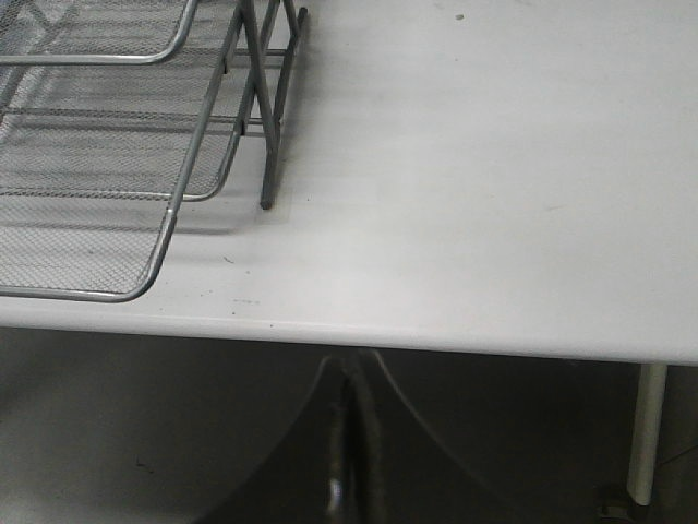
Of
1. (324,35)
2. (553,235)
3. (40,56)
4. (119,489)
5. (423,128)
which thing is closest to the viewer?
(40,56)

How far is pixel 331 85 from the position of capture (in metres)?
0.546

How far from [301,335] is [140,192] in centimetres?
16.9

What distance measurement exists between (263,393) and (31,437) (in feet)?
1.566

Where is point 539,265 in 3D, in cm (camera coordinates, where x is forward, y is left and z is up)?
(41.9, -15.1, -1.3)

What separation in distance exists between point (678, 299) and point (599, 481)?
2.306 ft

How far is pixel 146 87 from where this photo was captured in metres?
0.547

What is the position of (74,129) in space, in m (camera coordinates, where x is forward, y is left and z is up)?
(0.528, 0.264, 0.117)

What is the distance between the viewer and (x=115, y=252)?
0.451 m

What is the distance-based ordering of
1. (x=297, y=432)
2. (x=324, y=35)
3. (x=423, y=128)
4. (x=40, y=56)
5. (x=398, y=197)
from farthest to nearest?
(x=324, y=35) → (x=423, y=128) → (x=398, y=197) → (x=40, y=56) → (x=297, y=432)

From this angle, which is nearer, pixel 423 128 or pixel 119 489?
pixel 423 128

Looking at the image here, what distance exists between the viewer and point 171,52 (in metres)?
0.329

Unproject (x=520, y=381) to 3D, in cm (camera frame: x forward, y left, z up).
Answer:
(105.6, -34.3, -25.8)

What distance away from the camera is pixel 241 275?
43.2 cm

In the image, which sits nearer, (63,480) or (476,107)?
(476,107)

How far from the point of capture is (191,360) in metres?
1.147

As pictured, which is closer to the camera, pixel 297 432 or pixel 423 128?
pixel 297 432

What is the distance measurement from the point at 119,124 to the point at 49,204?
100mm

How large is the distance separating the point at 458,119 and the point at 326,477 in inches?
18.85

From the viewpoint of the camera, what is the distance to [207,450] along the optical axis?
3.463 ft

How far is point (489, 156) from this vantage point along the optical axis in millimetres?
483

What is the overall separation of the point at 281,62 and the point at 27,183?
26.8 cm

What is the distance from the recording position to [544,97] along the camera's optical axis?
1.701 feet
